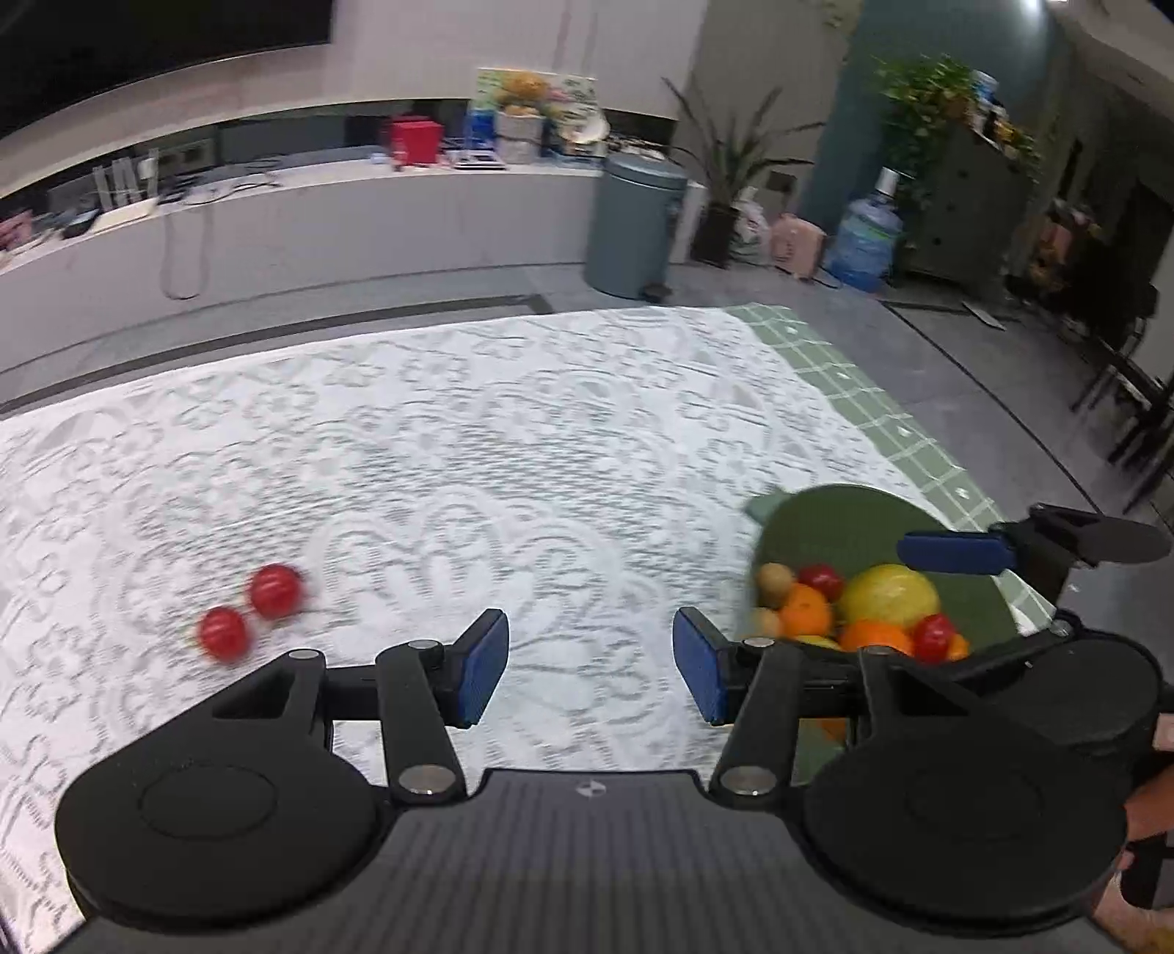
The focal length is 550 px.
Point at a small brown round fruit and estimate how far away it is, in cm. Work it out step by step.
Location: (772, 577)
Edge pixels: (761, 604), (781, 564)
Apparent size = √((781 - 761)² + (604 - 564)²) = 45 px
True size ≈ 2.5 cm
Depth = focal length · true size / apparent size = 550 · 2.5 / 45 = 30.6 cm
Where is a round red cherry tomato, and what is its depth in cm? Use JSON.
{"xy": [275, 588], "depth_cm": 26.2}
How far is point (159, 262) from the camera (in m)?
1.009
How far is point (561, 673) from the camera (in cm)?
28.8
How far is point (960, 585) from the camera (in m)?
0.301
